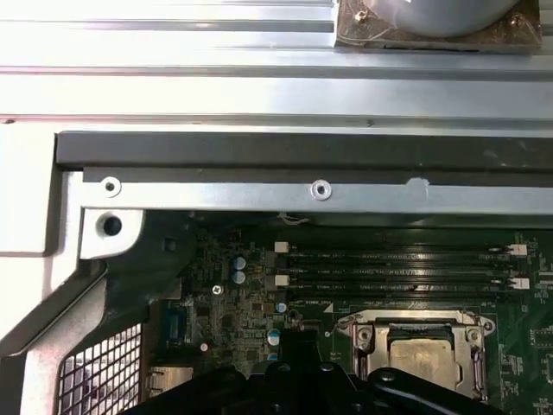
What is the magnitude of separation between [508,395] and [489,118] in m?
0.196

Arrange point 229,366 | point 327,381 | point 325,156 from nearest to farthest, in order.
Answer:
1. point 325,156
2. point 327,381
3. point 229,366

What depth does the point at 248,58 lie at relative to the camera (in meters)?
0.270

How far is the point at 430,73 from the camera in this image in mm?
269

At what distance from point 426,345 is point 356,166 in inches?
6.98

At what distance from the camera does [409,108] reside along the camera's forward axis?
0.872 feet

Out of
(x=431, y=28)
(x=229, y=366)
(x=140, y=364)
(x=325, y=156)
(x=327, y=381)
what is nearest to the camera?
(x=325, y=156)

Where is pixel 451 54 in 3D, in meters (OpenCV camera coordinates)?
(0.141, -0.125, 0.270)

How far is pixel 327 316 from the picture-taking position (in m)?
0.221

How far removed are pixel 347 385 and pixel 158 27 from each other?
11.30 inches

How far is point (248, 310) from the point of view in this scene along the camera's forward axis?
0.222 m

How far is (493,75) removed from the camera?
0.268m

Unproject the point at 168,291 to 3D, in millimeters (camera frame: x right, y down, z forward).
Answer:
(-61, 46, 197)

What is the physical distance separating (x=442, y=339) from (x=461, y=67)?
20.7 centimetres

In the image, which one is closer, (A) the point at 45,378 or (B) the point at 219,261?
(A) the point at 45,378

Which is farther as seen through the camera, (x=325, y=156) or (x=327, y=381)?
(x=327, y=381)

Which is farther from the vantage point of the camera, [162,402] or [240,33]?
[240,33]

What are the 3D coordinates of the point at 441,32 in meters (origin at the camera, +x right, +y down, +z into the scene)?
(0.127, -0.136, 0.258)

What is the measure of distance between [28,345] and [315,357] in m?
0.093

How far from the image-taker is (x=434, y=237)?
0.741ft

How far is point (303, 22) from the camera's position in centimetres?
27.3

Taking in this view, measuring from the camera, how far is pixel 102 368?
0.473ft

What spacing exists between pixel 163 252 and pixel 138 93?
178 mm
